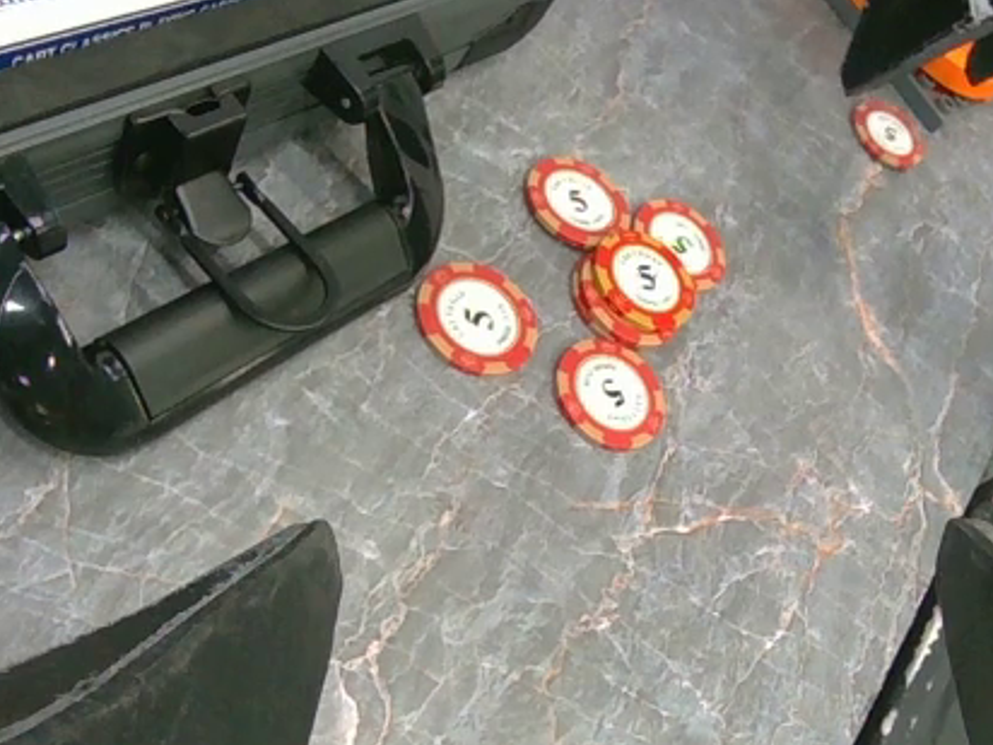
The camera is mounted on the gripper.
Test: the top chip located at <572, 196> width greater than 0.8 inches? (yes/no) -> Yes.
